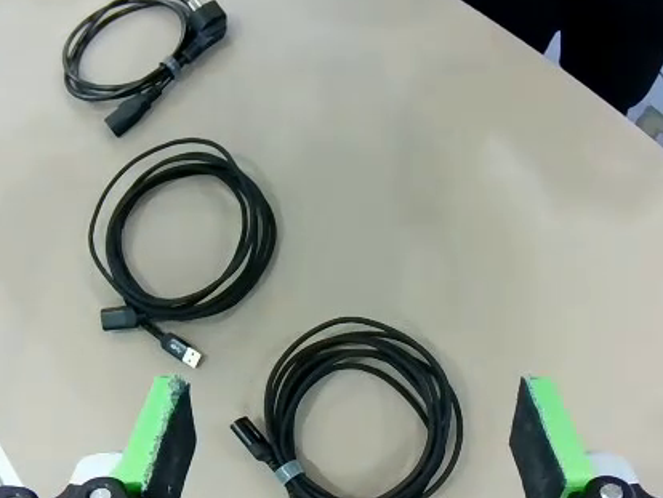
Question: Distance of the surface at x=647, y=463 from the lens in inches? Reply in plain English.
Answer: The surface at x=647, y=463 sits about 14.2 inches away.

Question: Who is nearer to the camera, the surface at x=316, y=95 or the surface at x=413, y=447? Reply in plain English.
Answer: The closer one is the surface at x=413, y=447.

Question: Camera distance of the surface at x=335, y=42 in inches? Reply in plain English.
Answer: Looks like 21.0 inches.

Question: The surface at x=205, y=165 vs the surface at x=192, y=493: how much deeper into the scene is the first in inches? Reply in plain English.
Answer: The gap is 3.6 inches.

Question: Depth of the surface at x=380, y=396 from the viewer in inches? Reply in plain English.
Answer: Maybe 15.9 inches.

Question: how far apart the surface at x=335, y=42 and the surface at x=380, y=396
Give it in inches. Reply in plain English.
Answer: ~13.1 inches

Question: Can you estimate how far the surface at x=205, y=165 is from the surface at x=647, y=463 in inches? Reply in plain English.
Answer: Best guess: 16.7 inches.

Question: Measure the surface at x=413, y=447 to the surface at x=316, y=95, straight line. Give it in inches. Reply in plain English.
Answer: Around 12.3 inches, point to point.

